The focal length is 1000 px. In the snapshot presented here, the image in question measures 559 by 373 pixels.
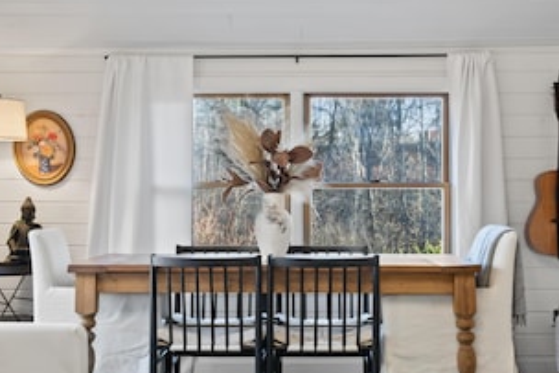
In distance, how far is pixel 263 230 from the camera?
16.1ft

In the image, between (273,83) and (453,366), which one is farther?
(273,83)

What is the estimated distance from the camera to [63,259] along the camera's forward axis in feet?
17.0

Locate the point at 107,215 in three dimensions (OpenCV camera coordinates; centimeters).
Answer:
(-104, 18, 602)

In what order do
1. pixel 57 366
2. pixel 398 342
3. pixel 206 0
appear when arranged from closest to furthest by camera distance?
pixel 57 366, pixel 398 342, pixel 206 0

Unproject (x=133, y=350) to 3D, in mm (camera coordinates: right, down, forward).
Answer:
(-703, 788, 4794)

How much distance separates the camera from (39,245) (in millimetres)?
4849

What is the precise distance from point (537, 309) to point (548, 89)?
1358mm

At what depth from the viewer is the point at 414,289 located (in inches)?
182

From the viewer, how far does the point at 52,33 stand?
600 cm

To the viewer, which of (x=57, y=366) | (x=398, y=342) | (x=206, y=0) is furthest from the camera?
(x=206, y=0)

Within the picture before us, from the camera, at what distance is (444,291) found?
4.63 metres

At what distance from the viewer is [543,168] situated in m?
6.09

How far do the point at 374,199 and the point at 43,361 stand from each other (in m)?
3.42

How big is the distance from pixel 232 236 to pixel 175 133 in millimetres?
726

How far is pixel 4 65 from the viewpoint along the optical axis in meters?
6.17

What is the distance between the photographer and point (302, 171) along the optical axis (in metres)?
4.99

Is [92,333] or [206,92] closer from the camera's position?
[92,333]

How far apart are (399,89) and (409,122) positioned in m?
0.22

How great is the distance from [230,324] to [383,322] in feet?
2.39

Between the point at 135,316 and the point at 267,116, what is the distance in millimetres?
1847

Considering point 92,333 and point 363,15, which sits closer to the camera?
point 92,333

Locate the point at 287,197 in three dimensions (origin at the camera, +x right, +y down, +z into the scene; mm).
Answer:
(42, 56, 5031)
